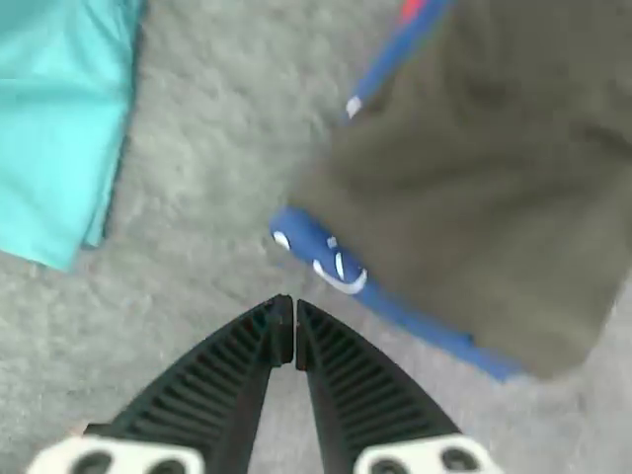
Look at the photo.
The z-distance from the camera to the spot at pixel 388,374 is 0.100 meters.
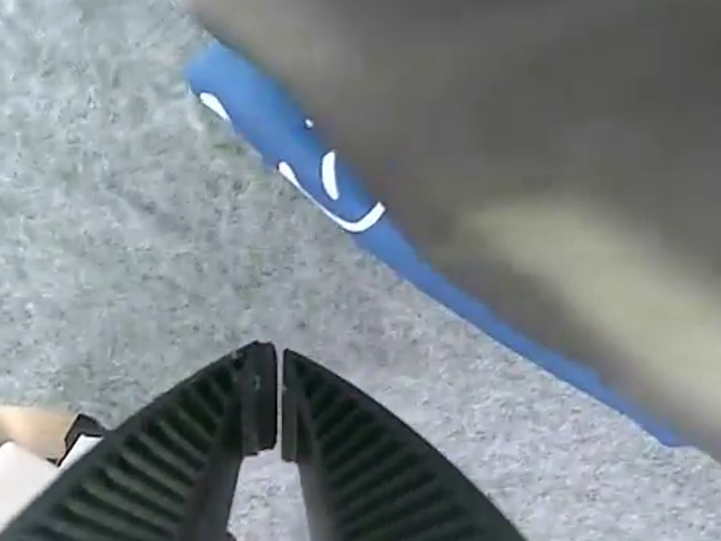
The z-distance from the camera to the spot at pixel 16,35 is 0.184 meters.
